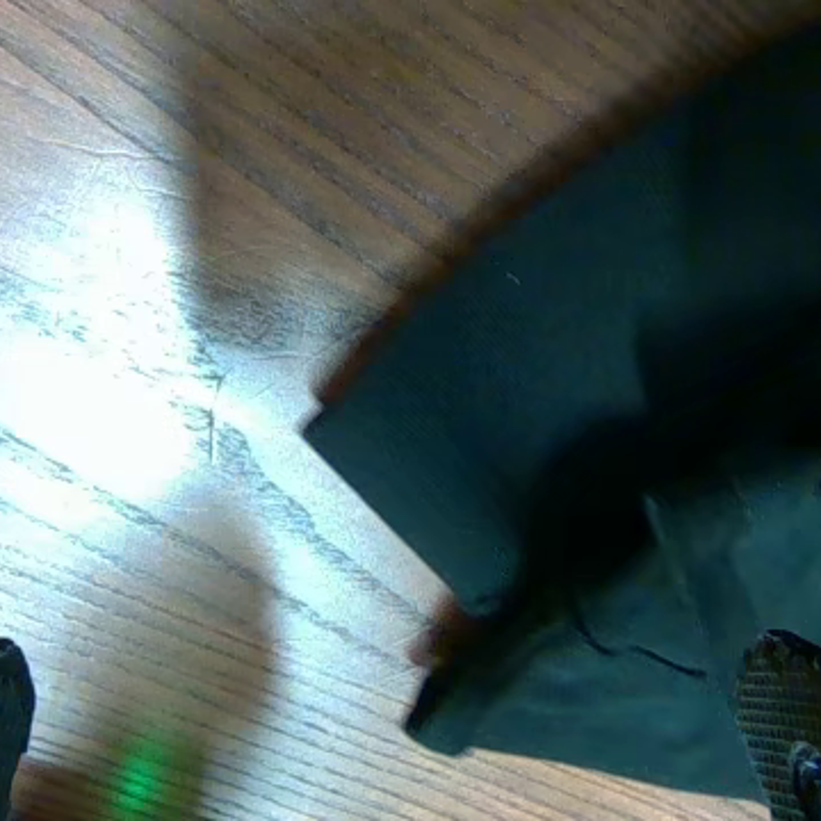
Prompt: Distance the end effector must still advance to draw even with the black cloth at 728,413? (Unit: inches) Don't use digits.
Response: four inches

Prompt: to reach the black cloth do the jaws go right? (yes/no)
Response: yes

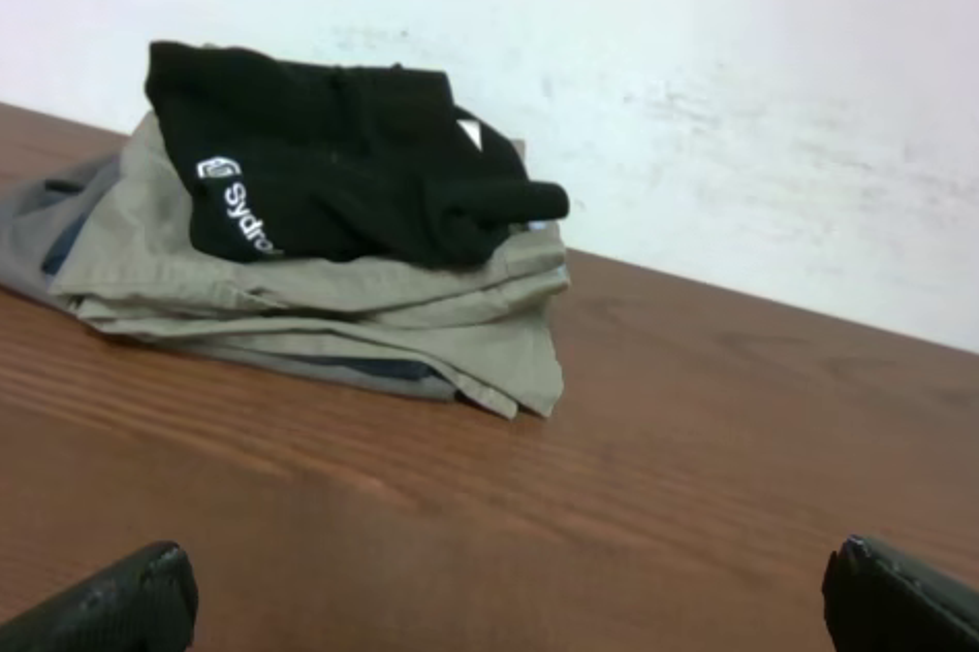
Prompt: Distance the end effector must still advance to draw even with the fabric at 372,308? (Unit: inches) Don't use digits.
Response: ten inches

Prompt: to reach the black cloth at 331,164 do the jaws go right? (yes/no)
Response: no

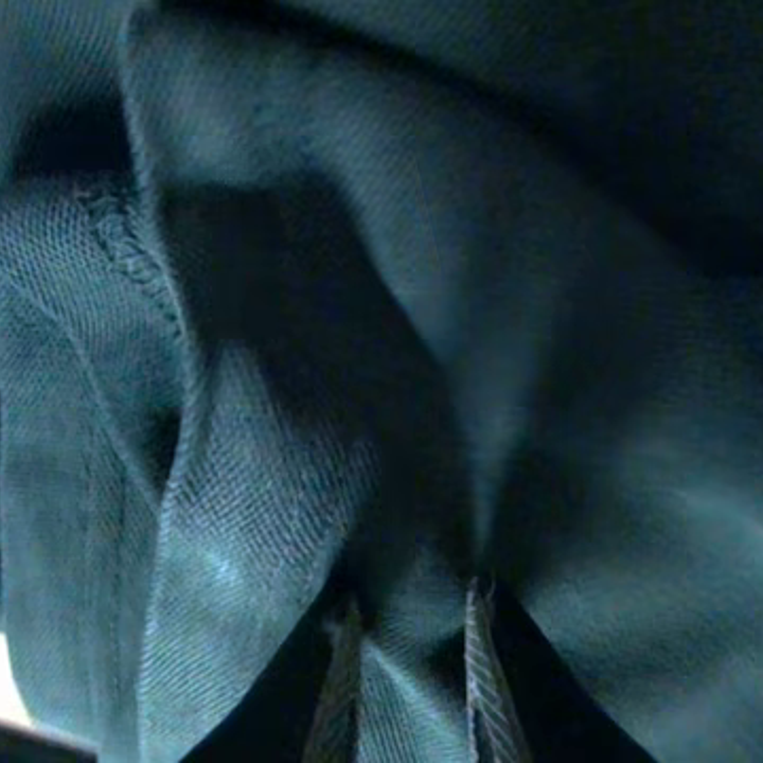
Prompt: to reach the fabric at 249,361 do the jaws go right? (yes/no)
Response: no

